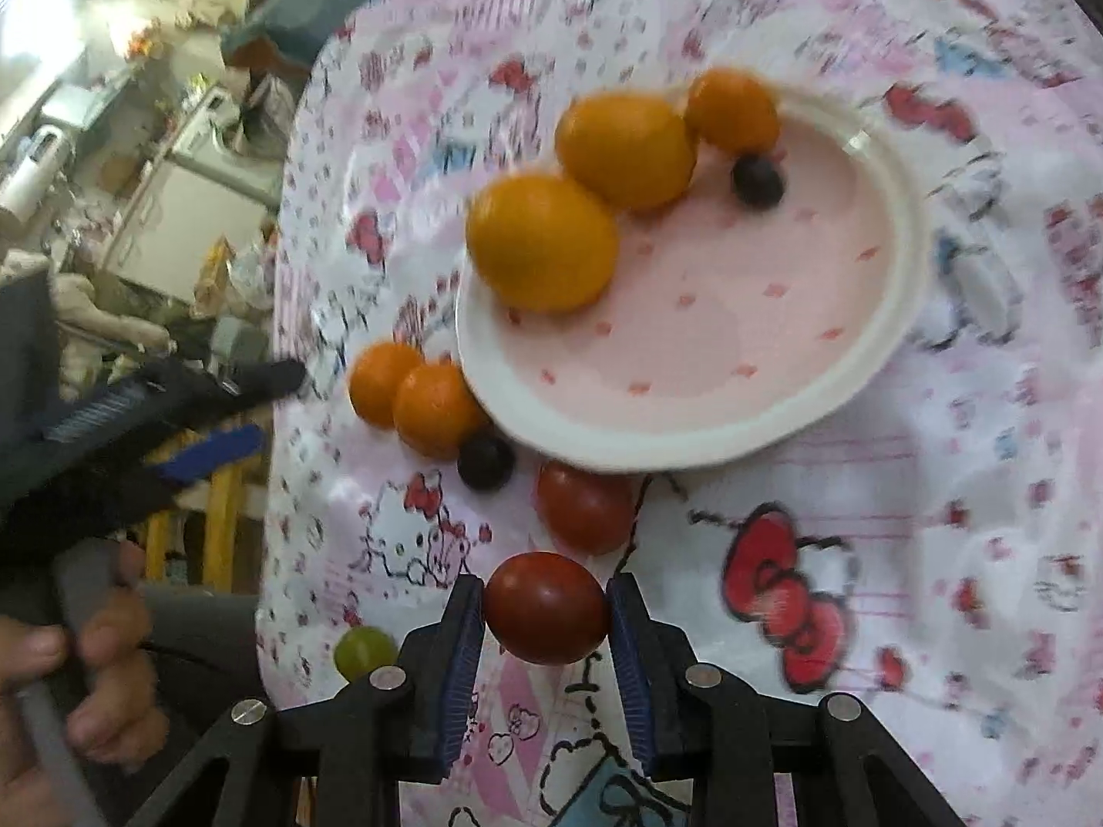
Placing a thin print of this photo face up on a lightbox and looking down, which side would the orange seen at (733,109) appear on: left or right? Right.
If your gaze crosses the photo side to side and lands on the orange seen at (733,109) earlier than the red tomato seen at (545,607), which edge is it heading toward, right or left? Left.
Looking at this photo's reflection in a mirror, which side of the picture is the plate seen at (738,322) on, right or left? Left.
